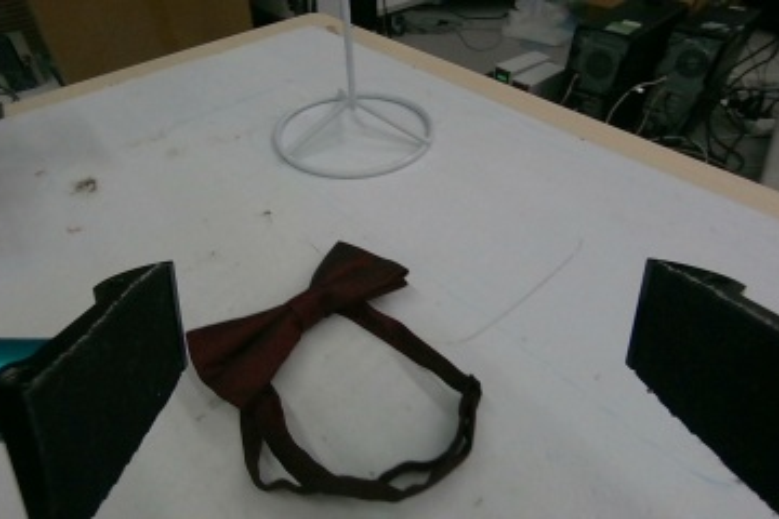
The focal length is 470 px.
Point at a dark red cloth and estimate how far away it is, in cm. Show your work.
Position in the image: (241, 349)
Opposite edges: (246, 446), (421, 342)
Size in pixels = sqrt((421 - 246)^2 + (446 - 342)^2) = 204 px
Actual size: about 9.7 cm
Depth = focal length * actual size / size in pixels = 470 * 9.7 / 204 = 22.3 cm
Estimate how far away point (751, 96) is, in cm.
159.6
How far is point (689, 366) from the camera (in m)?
0.078
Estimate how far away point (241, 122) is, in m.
0.431
